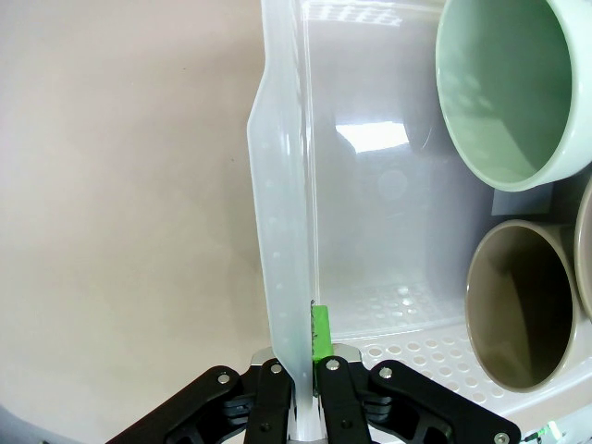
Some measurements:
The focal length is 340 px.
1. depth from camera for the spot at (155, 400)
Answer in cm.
About 24.1 centimeters.
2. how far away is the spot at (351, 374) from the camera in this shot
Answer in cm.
Estimated at 9.4 centimeters.
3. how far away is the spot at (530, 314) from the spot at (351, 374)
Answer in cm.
Estimated: 13.8 centimeters.
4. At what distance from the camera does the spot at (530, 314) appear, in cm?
15.9 centimeters, roughly.
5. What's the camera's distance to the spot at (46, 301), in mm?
Approximately 205 millimeters.
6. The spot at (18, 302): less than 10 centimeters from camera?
no
